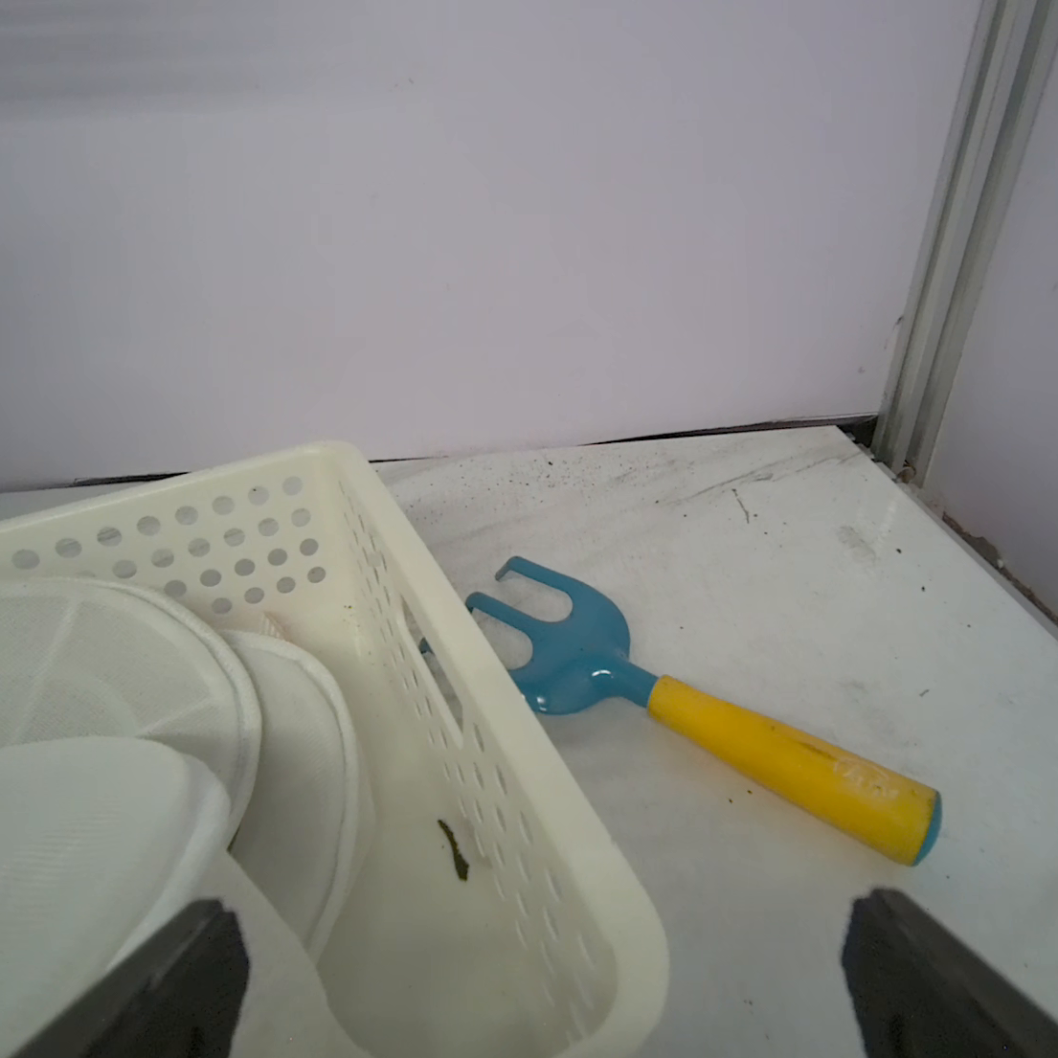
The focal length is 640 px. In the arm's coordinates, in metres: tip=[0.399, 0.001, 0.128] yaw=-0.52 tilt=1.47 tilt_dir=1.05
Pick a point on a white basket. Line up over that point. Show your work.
White basket: pixel (495, 983)
Spot straight below the gripper: (548, 1029)
Offset right in the image: about -0.017 m
Offset up in the image: about 0.043 m
Image right, in the arm's axes = (cos(yaw), sin(yaw)) = (cos(-0.52), sin(-0.52)) = (0.868, -0.497)
Image up, in the arm's axes = (-sin(yaw), cos(yaw)) = (0.497, 0.868)
Move = offset right * image right + offset up * image up = -0.017 * (0.868, -0.497) + 0.043 * (0.497, 0.868) = (0.007, 0.046) m
New position = tip + move = (0.399, 0.001) + (0.007, 0.046) = (0.406, 0.047) m
Distance to move = sqrt(0.007^2 + 0.046^2) = 0.047 m
Lined up already (within 0.02 m)? 0.047 >= 0.02, so no
